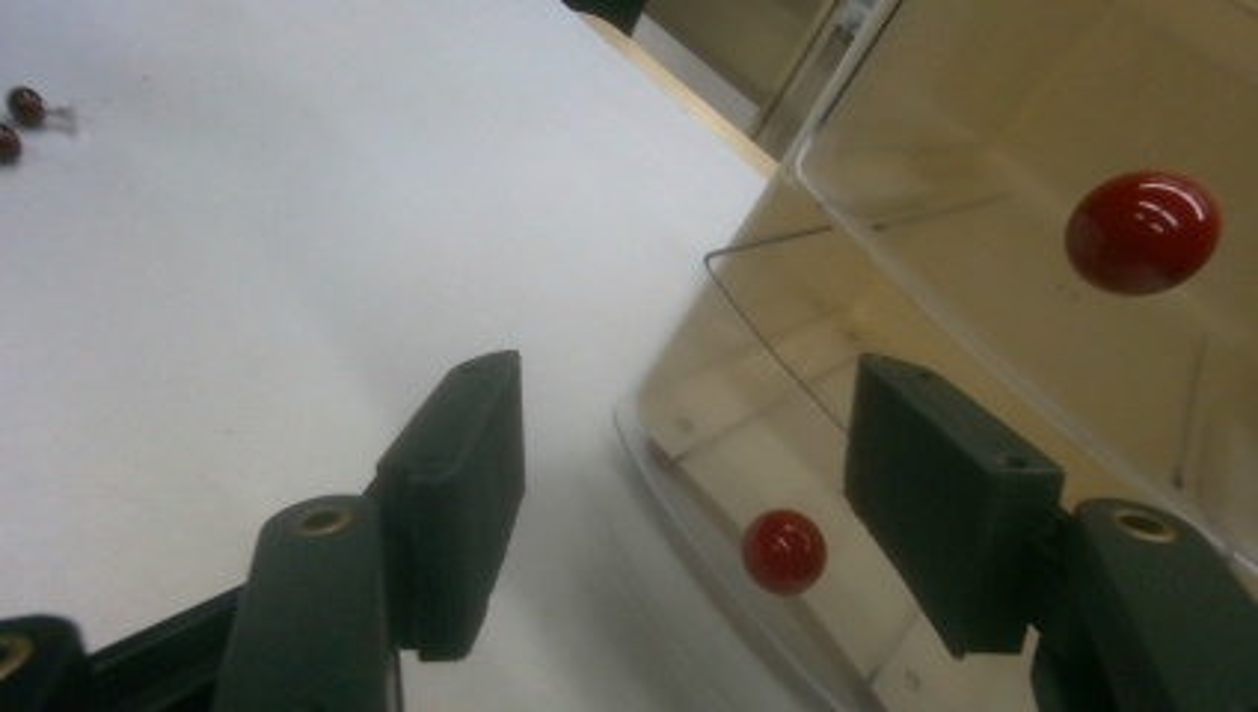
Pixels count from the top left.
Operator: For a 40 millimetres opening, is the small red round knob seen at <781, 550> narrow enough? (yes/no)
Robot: yes
